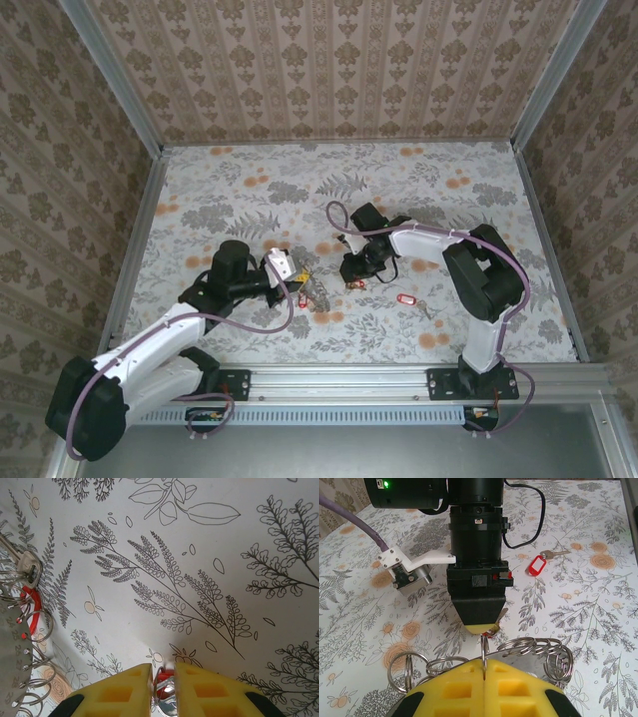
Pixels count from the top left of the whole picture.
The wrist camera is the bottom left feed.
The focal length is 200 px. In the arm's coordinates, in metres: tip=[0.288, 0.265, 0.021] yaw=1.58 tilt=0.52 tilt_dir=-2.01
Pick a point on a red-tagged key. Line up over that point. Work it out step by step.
Red-tagged key: at (164, 687)
Going straight down, the gripper lands at: (171, 661)
Offset right in the picture ≈ -0.004 m
Offset up in the picture ≈ -0.017 m
Picture right, in the arm's axes = (cos(yaw), sin(yaw)) = (cos(1.58), sin(1.58)) = (-0.009, 1.000)
Picture up, in the arm's axes = (-sin(yaw), cos(yaw)) = (-1.000, -0.009)
Move = offset right × picture right + offset up × picture up = -0.004 × (-0.009, 1.000) + (-0.017) × (-1.000, -0.009) = (0.017, -0.004) m
Goal = tip + move = (0.288, 0.265) + (0.017, -0.004) = (0.305, 0.261) m
Distance to move = √(0.017² + (-0.004)²) = 0.017 m
Already lined up (within 0.02 m)? 0.017 < 0.02, so yes
